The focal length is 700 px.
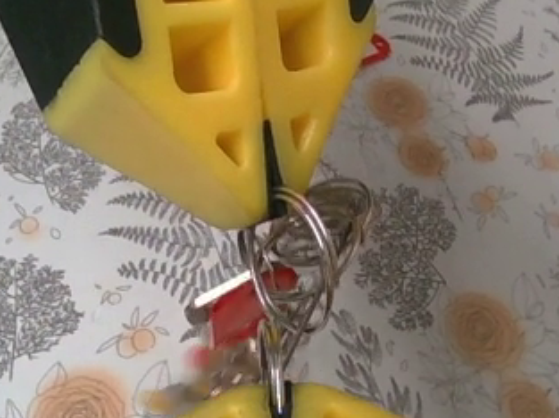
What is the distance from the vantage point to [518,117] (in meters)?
0.435

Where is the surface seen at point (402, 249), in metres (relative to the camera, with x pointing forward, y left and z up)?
(0.369, -0.064, -0.021)

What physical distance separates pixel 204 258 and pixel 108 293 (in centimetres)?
4.9

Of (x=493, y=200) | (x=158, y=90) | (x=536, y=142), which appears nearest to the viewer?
(x=158, y=90)

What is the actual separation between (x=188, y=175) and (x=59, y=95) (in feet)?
0.080

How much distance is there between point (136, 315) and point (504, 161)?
0.231m

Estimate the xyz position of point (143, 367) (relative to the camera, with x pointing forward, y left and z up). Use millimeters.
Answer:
(314, 60, -69)

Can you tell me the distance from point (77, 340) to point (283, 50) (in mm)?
233

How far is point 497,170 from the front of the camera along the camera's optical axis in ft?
1.341

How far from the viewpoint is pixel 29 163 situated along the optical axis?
0.357m

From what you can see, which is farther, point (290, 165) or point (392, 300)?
point (392, 300)

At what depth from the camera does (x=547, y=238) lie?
0.389 meters

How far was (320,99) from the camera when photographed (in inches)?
4.51

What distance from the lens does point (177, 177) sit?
0.112 meters

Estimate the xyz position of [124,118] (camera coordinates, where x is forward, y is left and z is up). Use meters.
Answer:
(0.102, 0.023, 0.013)

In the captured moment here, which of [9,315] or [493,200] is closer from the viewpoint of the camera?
[9,315]

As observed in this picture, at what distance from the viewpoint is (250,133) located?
4.23 inches

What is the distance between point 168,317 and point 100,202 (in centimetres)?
7.0

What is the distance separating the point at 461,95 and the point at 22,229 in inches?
10.68

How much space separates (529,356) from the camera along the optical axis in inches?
13.74

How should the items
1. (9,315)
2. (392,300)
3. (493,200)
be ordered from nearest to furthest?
(9,315), (392,300), (493,200)

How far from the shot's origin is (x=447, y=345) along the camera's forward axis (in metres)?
0.345

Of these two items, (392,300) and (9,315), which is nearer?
(9,315)
